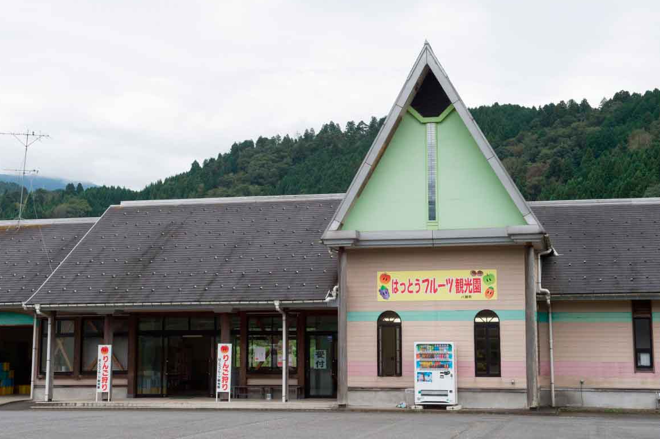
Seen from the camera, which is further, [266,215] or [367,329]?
[266,215]

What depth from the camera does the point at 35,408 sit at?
22.9 meters

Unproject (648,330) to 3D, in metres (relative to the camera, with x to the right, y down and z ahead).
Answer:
(8.24, 2.88, 21.69)

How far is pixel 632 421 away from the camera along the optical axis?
18.0 m

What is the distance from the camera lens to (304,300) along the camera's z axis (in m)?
22.1

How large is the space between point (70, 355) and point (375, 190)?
429 inches

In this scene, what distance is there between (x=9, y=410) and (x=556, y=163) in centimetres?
6477

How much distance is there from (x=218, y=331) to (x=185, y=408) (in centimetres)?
363

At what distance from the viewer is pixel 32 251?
2833 cm

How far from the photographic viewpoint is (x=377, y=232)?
2153 centimetres

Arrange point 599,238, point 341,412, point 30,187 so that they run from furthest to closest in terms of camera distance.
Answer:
point 30,187 > point 599,238 > point 341,412

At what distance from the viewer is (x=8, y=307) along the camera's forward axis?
25.3 meters

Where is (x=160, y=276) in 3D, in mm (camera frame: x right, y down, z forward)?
(-4951, 1661, 24453)

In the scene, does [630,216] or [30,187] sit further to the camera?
[30,187]

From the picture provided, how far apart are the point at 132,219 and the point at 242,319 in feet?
20.9

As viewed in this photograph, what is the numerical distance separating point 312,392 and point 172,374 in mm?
4536

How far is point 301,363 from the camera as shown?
2384 cm

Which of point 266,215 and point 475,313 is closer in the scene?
point 475,313

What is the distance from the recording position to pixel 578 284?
21875mm

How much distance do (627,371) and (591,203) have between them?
6.20m

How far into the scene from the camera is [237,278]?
2373 centimetres

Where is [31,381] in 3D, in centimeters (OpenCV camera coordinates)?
(-910, 495, 2555)

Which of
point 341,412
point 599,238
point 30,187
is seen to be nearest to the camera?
point 341,412
